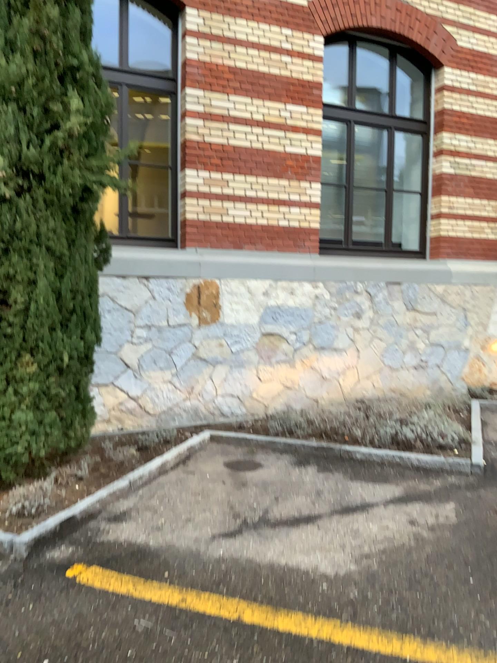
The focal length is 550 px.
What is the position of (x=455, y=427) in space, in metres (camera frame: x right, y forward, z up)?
(1.81, 4.80, -0.90)

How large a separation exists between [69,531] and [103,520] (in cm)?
23

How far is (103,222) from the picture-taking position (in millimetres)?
3729

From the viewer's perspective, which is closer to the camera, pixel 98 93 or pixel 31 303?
pixel 31 303

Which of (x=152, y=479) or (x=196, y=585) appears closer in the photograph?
(x=196, y=585)

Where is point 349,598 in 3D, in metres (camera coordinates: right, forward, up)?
(0.48, 2.62, -1.30)

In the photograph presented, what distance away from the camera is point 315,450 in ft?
15.8

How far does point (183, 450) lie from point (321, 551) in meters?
1.90

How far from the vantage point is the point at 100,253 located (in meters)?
3.94

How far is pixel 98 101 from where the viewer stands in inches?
139

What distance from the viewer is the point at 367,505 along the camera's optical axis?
372 centimetres

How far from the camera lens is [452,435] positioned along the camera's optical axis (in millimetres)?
4742

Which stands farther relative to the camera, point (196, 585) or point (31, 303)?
point (31, 303)

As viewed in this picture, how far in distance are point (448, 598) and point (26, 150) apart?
10.8 feet

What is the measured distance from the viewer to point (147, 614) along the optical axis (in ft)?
8.15

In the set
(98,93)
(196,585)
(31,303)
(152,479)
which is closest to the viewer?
(196,585)

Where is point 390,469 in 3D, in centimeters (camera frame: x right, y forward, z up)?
(114, 437, -114)

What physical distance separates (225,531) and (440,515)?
4.53 feet

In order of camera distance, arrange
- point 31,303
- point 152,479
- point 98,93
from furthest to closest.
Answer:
point 152,479, point 98,93, point 31,303

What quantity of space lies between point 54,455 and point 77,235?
152 cm

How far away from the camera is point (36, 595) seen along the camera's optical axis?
2.62 m

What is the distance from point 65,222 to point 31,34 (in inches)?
42.5

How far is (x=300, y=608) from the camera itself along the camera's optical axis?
8.32 ft
